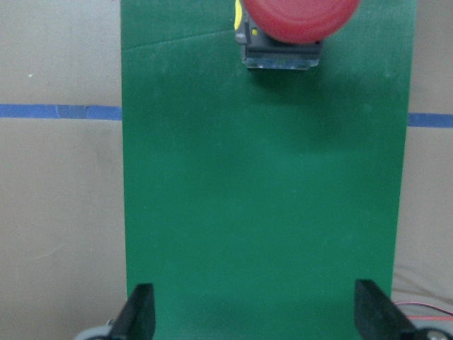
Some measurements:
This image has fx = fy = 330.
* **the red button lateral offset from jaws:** right 9 mm
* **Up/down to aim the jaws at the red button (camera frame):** up
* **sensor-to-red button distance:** 106 mm
